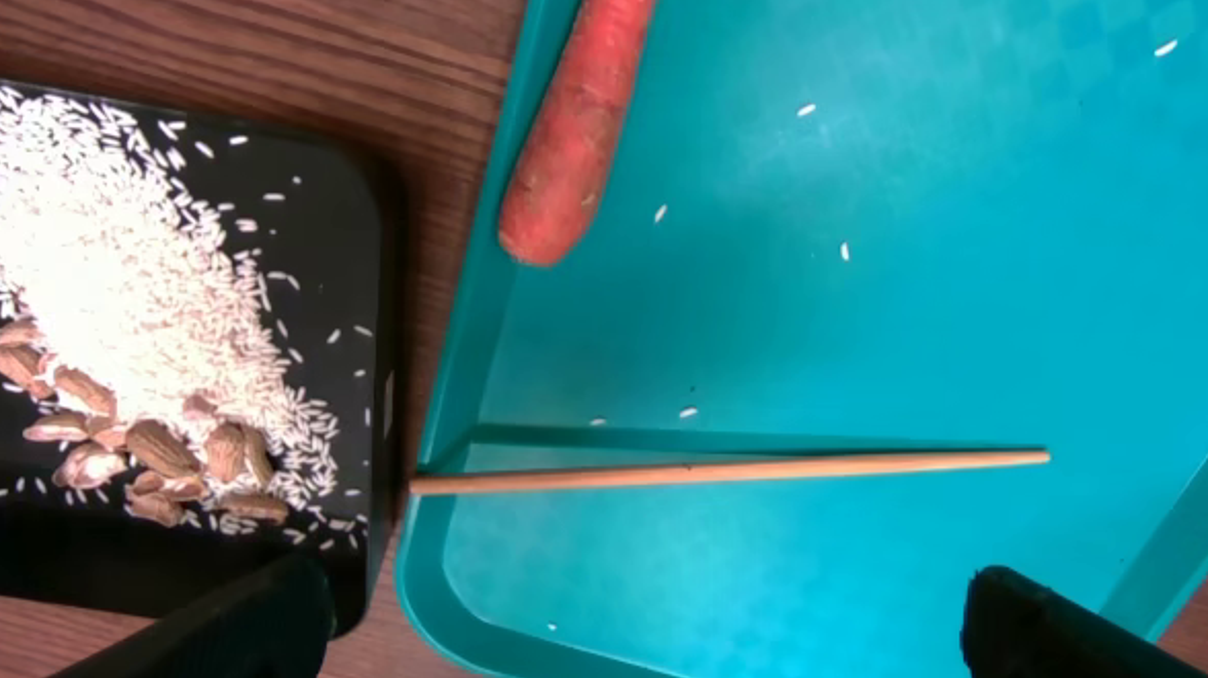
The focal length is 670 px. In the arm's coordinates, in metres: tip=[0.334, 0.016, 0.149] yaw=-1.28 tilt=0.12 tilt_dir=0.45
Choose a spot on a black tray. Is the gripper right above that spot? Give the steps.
Black tray: pixel (79, 555)
Where the gripper would land: (655, 309)
Gap right in the image ~ -0.230 m
Gap up in the image ~ -0.103 m
Image right, in the arm's axes = (cos(yaw), sin(yaw)) = (cos(-1.28), sin(-1.28)) = (0.287, -0.958)
Image up, in the arm's axes = (-sin(yaw), cos(yaw)) = (0.958, 0.287)
Move = gap right * image right + gap up * image up = -0.230 * (0.287, -0.958) + (-0.103) * (0.958, 0.287) = (-0.165, 0.191) m
Goal = tip + move = (0.334, 0.016) + (-0.165, 0.191) = (0.169, 0.207) m
Distance to move = sqrt((-0.165)**2 + 0.191**2) = 0.252 m
Lined up (within 0.02 m)? 0.252 >= 0.02, so no
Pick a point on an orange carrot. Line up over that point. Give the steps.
Orange carrot: pixel (557, 181)
Where the gripper would land: (655, 309)
Gap right in the image ~ -0.030 m
Gap up in the image ~ 0.047 m
Image right, in the arm's axes = (cos(yaw), sin(yaw)) = (cos(-1.28), sin(-1.28)) = (0.287, -0.958)
Image up, in the arm's axes = (-sin(yaw), cos(yaw)) = (0.958, 0.287)
Move = gap right * image right + gap up * image up = -0.030 * (0.287, -0.958) + 0.047 * (0.958, 0.287) = (0.036, 0.042) m
Goal = tip + move = (0.334, 0.016) + (0.036, 0.042) = (0.370, 0.058) m
Distance to move = sqrt(0.036**2 + 0.042**2) = 0.055 m
Lined up before moving (within 0.02 m)? 0.055 >= 0.02, so no
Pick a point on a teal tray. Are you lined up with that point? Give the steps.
Teal tray: pixel (1046, 171)
Where the gripper would land: (655, 309)
Gap right in the image ~ 0.128 m
Gap up in the image ~ 0.050 m
Image right, in the arm's axes = (cos(yaw), sin(yaw)) = (cos(-1.28), sin(-1.28)) = (0.287, -0.958)
Image up, in the arm's axes = (-sin(yaw), cos(yaw)) = (0.958, 0.287)
Move = gap right * image right + gap up * image up = 0.128 * (0.287, -0.958) + 0.050 * (0.958, 0.287) = (0.085, -0.108) m
Goal = tip + move = (0.334, 0.016) + (0.085, -0.108) = (0.419, -0.092) m
Distance to move = sqrt(0.085**2 + (-0.108)**2) = 0.137 m
Lined up (within 0.02 m)? 0.137 >= 0.02, so no
